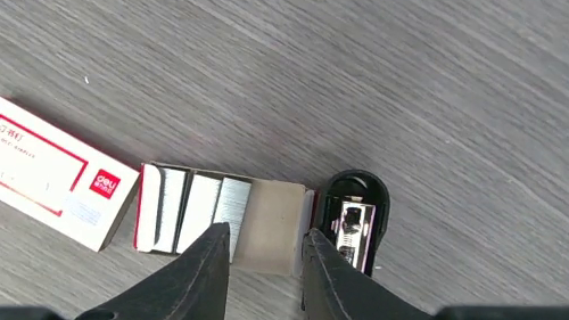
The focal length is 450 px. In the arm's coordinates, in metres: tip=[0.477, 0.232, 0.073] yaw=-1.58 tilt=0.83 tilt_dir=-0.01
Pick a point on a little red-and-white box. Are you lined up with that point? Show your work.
Little red-and-white box: at (18, 160)
Spot straight below the gripper: (265, 220)
Error right in the picture ≈ -0.102 m
Error up in the picture ≈ 0.025 m
Picture right, in the arm's axes = (cos(yaw), sin(yaw)) = (cos(-1.58), sin(-1.58)) = (-0.009, -1.000)
Picture up, in the arm's axes = (-sin(yaw), cos(yaw)) = (1.000, -0.009)
Move = error right × picture right + error up × picture up = -0.102 × (-0.009, -1.000) + 0.025 × (1.000, -0.009) = (0.026, 0.102) m
Target = tip + move = (0.477, 0.232) + (0.026, 0.102) = (0.503, 0.334) m
Distance to move = √(0.026² + 0.102²) = 0.105 m
Lined up (within 0.02 m)? 0.105 ≥ 0.02, so no
